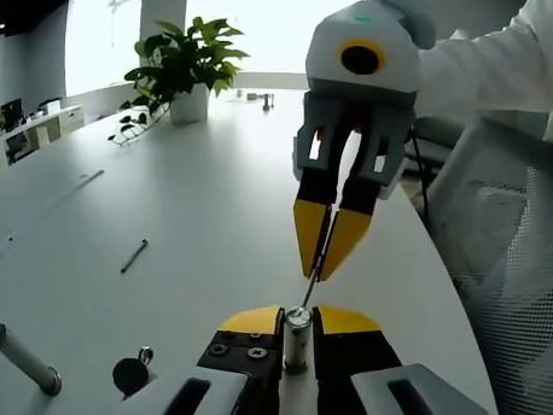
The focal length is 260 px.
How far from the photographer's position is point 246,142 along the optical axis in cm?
57.4

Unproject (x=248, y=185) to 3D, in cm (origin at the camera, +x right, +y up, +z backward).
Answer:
(-4.3, 3.4, -38.5)

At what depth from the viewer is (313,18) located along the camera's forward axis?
181.8 centimetres

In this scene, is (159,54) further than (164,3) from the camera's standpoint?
No

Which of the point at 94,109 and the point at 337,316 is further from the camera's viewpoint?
the point at 94,109

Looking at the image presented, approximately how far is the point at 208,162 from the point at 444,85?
0.41m

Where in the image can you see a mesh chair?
[543,263]

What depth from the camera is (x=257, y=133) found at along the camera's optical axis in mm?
649

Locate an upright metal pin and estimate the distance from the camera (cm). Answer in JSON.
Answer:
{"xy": [297, 339], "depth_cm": 12.5}

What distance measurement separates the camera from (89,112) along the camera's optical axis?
273.7 cm

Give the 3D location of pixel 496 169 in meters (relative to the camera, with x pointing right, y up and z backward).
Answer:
(0.262, 0.043, -0.219)

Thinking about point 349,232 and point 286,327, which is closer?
point 286,327

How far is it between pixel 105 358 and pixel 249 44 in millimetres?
2527

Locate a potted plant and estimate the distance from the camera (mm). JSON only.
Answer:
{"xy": [181, 64], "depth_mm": 651}

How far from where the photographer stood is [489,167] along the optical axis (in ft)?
0.75

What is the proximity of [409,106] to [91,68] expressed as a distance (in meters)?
3.94

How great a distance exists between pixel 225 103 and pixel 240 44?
4.620 feet

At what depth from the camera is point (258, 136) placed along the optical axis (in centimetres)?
61.4

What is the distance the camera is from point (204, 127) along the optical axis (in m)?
0.71

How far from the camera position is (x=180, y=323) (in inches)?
6.97
